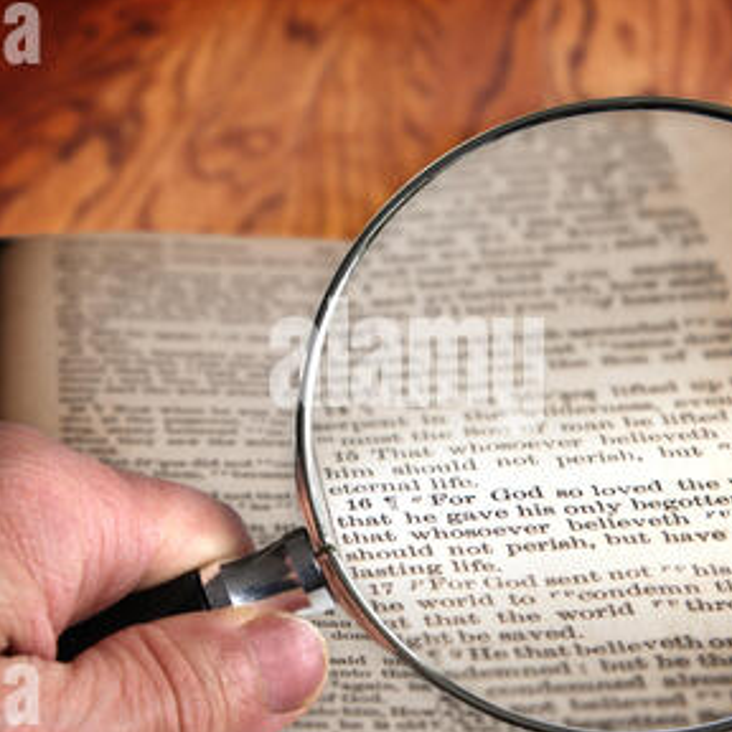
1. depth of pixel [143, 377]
Around 32.4 cm.
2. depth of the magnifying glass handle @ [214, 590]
Around 26.7 cm.
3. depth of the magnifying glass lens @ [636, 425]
Around 29.4 cm.
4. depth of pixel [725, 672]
Around 26.4 cm.
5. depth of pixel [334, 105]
Around 38.9 cm.
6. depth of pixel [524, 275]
Around 33.1 cm.
